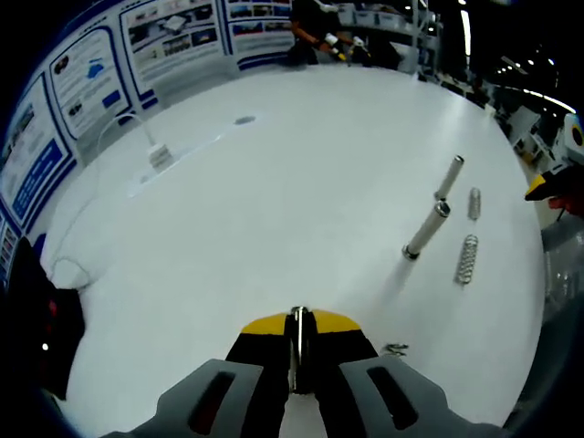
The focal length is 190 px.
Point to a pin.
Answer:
[296, 359]

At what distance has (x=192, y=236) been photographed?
165 millimetres

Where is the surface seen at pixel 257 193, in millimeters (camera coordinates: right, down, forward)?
(-38, -30, 192)

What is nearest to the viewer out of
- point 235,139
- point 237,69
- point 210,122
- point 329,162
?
point 329,162

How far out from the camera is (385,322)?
111 millimetres

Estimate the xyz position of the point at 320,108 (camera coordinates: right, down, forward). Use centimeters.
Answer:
(5.2, -23.3, 33.9)

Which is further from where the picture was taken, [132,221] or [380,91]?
[380,91]

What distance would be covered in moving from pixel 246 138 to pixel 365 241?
0.756 feet

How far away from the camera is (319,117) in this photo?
1.007ft

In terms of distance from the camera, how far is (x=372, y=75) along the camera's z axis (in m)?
0.695

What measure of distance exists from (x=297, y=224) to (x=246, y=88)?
0.599 meters

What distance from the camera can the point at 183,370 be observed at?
0.301 ft

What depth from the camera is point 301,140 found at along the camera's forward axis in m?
0.255

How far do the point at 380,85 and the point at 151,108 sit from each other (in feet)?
6.007

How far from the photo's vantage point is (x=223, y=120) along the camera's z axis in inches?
13.24

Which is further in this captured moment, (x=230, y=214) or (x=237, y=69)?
(x=237, y=69)

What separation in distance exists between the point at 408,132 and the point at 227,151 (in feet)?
0.994

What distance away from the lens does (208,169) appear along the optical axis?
9.03 inches
